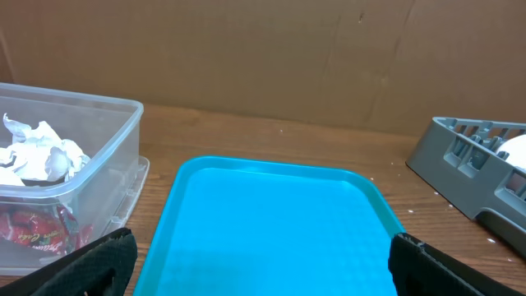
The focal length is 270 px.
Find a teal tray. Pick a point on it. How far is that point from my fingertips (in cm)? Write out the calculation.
Where the fingertips would meet: pixel (261, 243), depth: about 9.5 cm
Teal tray: pixel (274, 229), depth: about 32.5 cm
Forward = object depth - fingertip depth = 32.5 - 9.5 = 23.0 cm
Right of the fingertips: about 1.4 cm
Down from the fingertips: about 6.5 cm
Total distance = sqrt(forward^2 + right^2 + down^2) = sqrt(23.0^2 + 1.4^2 + 6.5^2) = 23.9 cm
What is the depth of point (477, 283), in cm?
6.0
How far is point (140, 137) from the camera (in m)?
0.461
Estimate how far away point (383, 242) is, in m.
0.336
